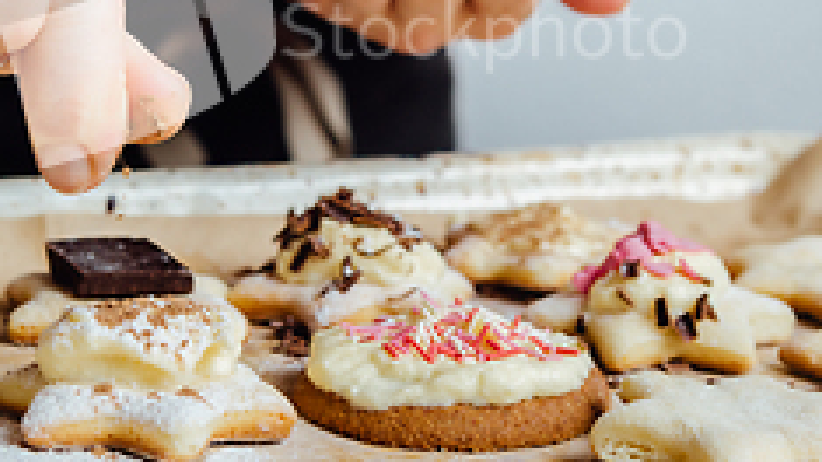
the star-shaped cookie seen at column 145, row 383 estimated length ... 6.3cm
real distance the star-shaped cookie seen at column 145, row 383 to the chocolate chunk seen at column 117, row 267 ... 4.8cm
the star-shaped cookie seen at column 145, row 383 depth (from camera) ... 49.3cm
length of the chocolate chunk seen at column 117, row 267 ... 3.4cm
